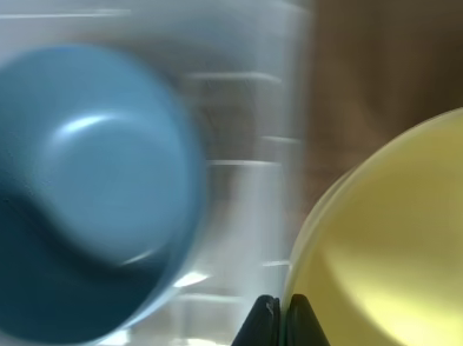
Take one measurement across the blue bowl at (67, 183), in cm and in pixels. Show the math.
True size ≈ 18.2 cm
Opposite edges: (19, 338), (114, 52)
Apparent size = sqrt((114 - 19)^2 + (338 - 52)^2) = 301 px
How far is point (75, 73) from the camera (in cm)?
23.8
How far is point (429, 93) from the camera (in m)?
0.290
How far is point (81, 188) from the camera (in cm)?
27.6
